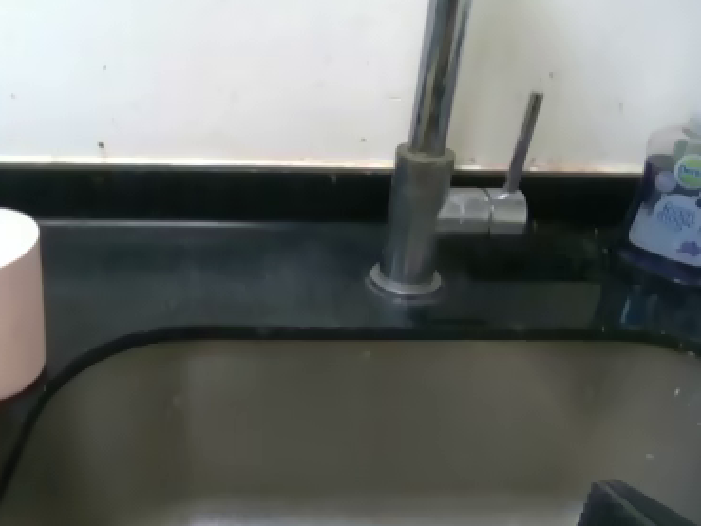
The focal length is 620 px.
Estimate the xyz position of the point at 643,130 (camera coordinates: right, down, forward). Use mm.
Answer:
(236, -108, 541)

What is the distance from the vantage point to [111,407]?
1.205ft

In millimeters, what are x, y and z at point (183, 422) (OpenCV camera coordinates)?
(-112, 107, 403)

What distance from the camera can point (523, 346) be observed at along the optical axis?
16.60 inches

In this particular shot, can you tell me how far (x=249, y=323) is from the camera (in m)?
0.391

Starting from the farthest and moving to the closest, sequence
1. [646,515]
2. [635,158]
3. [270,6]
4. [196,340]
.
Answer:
[635,158], [270,6], [196,340], [646,515]

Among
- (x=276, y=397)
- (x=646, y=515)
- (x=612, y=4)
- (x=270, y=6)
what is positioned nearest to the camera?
(x=646, y=515)

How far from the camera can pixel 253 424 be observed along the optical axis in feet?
1.370

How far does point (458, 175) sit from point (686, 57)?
0.192 m

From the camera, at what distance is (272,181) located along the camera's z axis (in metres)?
0.495

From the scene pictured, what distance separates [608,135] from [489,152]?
0.099m

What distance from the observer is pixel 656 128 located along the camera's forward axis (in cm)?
54.2

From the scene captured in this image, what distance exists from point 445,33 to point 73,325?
0.282 m

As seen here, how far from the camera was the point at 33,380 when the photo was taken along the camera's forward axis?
32.1 cm

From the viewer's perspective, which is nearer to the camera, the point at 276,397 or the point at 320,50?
the point at 276,397

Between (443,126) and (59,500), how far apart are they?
1.048 feet

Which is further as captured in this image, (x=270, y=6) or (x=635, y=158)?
(x=635, y=158)

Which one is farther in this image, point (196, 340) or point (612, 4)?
point (612, 4)

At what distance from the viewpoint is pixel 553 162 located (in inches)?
21.36

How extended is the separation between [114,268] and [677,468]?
0.413 m

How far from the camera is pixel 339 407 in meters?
0.422

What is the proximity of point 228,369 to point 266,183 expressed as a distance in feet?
0.543

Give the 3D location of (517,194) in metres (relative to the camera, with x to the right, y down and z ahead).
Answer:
(0.109, -0.045, 0.432)
